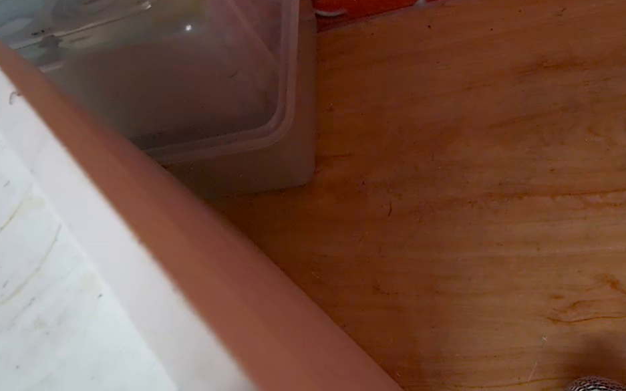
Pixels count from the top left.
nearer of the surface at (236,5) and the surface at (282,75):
the surface at (236,5)
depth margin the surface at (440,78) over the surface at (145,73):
141 mm
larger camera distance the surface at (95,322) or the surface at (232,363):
the surface at (95,322)
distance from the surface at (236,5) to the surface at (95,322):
199 mm
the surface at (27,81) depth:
159 mm
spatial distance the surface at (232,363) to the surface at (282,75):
258 mm
